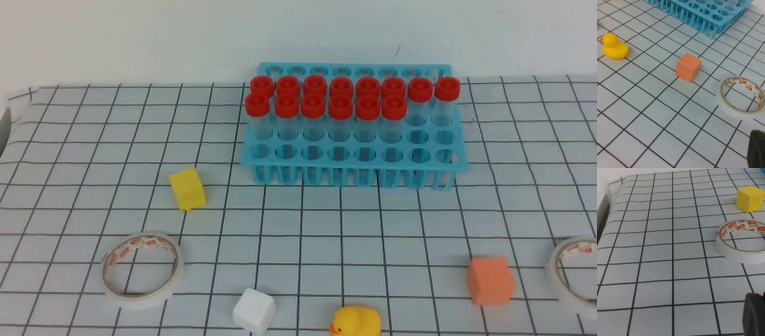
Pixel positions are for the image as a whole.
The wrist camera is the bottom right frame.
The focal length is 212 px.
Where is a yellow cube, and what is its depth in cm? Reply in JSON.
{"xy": [750, 199], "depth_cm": 38.8}
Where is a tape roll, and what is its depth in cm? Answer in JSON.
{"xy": [747, 240], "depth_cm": 34.2}
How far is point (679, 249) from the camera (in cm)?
33.8
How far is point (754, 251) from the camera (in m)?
0.296
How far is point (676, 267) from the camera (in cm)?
30.5
